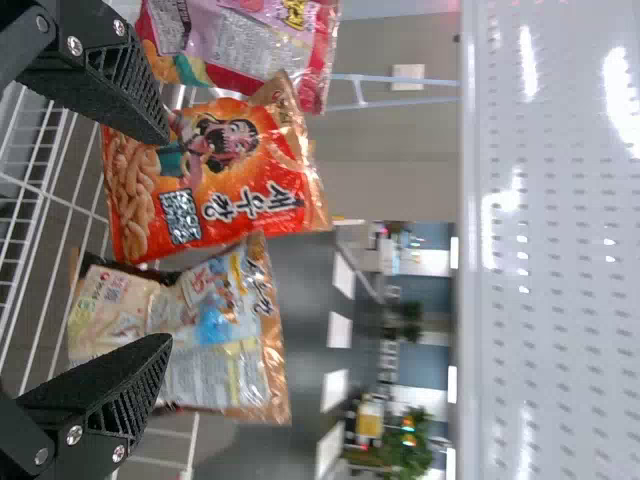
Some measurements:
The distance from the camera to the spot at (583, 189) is 36.6 cm.
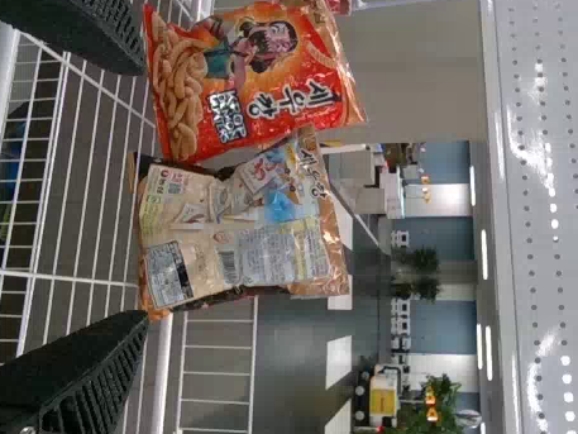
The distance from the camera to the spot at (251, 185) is 47.8 cm.
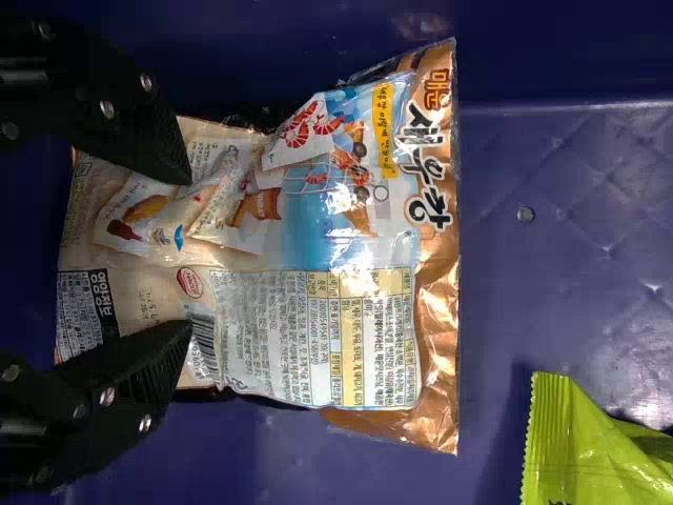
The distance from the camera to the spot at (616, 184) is 19.8 cm.
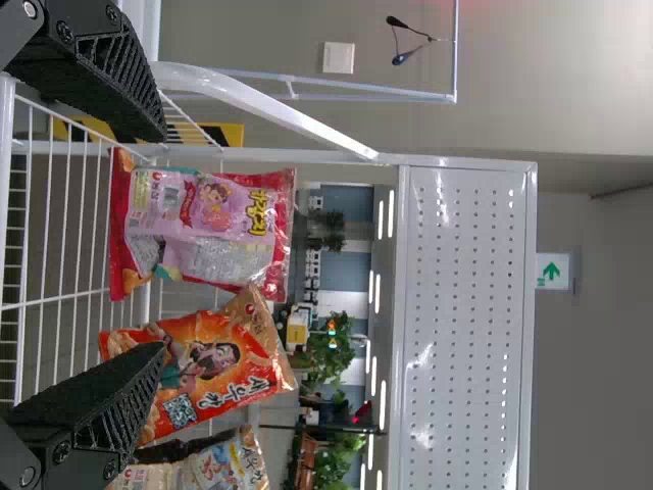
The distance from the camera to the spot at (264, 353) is 50.6 cm.
